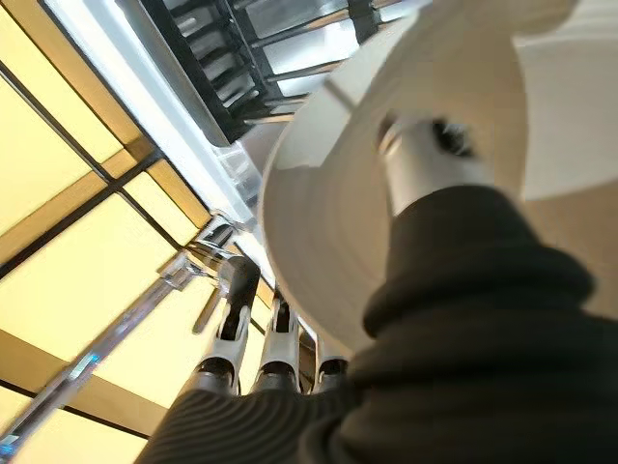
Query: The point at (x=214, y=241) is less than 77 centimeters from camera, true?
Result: Yes
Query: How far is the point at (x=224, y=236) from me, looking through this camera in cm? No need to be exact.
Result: About 31 centimeters
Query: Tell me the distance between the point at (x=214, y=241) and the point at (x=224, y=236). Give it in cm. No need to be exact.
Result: About 1 centimeter
